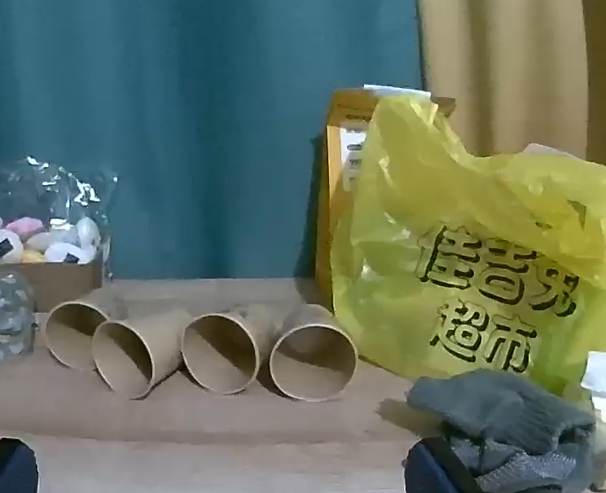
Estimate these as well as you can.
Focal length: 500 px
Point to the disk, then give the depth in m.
I don't see any disk in this image.
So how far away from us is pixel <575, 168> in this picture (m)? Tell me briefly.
The range from the camera to pixel <575, 168> is 0.368 m.
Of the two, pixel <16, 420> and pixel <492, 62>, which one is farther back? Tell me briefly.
Ranking pixel <16, 420> and pixel <492, 62> by depth, the farther comes out as pixel <492, 62>.
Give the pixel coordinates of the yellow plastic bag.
<481, 266>
